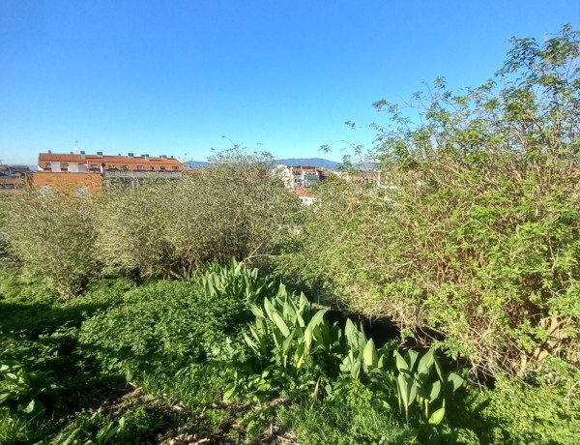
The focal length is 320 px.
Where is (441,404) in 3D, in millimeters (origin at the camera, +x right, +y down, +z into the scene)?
(1512, 1821, 3199)

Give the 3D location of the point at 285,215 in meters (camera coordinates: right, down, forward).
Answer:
(-0.10, -0.17, 7.42)

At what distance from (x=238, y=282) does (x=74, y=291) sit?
5346 millimetres

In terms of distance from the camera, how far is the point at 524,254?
2.98m

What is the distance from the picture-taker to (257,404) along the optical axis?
2.87m

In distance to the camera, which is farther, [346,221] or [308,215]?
[308,215]

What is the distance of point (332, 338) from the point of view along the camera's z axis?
3844mm

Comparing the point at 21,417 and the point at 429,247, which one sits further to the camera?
the point at 429,247

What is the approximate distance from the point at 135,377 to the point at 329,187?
4.34 metres

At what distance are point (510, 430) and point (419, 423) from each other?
107 cm

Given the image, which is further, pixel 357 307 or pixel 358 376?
pixel 357 307

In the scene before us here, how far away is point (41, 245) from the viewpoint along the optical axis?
8008 millimetres

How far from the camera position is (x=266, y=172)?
8219 mm

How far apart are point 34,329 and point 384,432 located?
491 centimetres

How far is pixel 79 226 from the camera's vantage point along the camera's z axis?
8625 millimetres

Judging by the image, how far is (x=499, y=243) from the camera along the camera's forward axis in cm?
315

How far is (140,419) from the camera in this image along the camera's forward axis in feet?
8.27

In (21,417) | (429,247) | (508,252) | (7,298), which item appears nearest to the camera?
(21,417)

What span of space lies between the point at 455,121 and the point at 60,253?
907cm

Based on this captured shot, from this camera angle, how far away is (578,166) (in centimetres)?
321

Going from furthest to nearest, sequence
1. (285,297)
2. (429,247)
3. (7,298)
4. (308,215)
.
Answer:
1. (7,298)
2. (308,215)
3. (285,297)
4. (429,247)

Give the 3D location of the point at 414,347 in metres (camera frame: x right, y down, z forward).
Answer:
(1.93, 1.94, 4.96)

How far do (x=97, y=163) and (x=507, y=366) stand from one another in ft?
143
